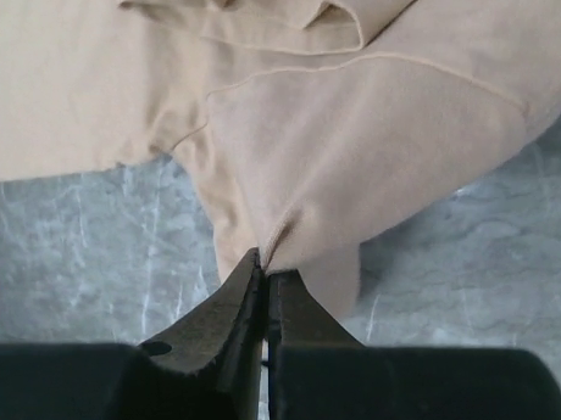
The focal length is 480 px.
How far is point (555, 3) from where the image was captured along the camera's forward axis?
14.6cm

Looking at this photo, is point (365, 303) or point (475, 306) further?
point (365, 303)

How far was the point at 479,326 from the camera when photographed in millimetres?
221

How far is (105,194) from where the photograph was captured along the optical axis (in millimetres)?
338

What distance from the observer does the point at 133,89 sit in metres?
0.28

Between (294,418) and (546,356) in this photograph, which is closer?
(294,418)

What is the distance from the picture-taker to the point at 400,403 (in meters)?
0.03

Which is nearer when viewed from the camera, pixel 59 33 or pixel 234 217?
pixel 234 217

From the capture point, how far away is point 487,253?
0.680 feet

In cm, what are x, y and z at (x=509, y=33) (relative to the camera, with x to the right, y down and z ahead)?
(7.3, -5.7, 15.0)

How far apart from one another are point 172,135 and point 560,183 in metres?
0.20

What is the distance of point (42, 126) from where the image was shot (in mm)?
347

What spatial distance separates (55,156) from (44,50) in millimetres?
75

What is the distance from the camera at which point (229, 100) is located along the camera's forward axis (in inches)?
9.04

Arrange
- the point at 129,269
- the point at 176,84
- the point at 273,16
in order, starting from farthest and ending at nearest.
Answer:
the point at 129,269
the point at 176,84
the point at 273,16

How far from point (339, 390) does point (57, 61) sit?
339mm

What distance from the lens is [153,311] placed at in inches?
14.08

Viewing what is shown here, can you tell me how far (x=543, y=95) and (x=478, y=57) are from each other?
2.3cm

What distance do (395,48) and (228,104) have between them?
8.7 centimetres

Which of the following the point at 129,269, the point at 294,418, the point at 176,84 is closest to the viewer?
the point at 294,418

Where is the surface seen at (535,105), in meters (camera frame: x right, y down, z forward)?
(0.081, -0.033, 0.150)

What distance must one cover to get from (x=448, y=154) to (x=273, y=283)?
7.5cm

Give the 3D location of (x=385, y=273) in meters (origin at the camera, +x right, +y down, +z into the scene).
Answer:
(0.052, 0.031, 0.239)
